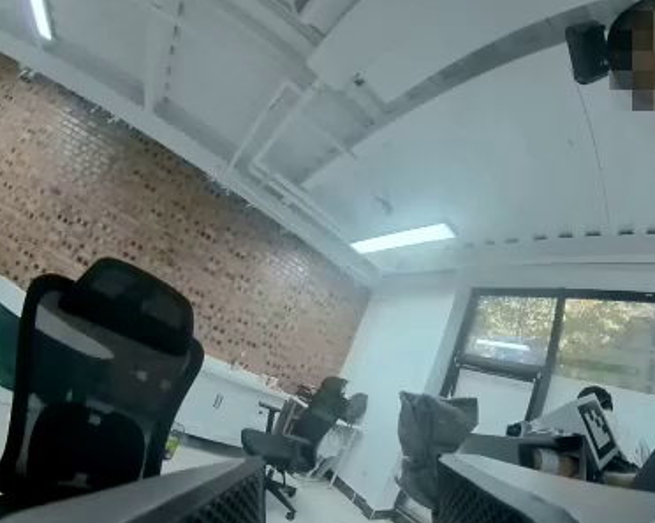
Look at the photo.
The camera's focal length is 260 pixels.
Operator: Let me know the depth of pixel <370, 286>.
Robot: 3.83 m
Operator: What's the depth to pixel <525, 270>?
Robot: 2.32 m
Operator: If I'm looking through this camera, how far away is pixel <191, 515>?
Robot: 0.05 m
